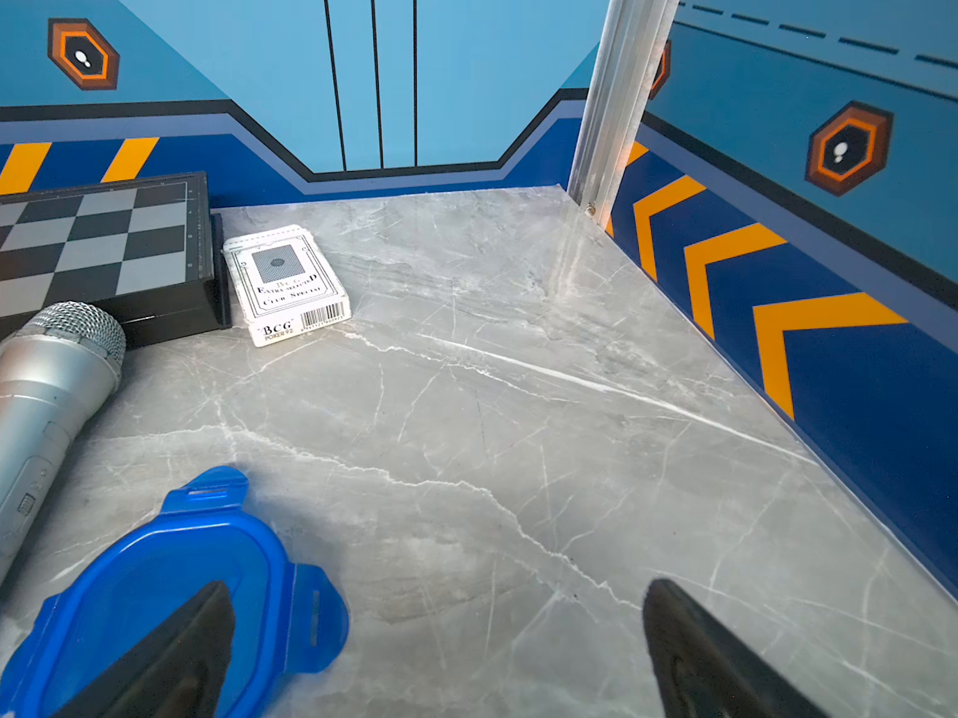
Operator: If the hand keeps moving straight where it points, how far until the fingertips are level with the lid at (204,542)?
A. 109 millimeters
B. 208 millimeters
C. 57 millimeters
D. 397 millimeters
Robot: C
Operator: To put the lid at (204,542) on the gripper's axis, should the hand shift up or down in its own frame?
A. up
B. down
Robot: B
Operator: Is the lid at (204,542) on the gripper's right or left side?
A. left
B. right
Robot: A
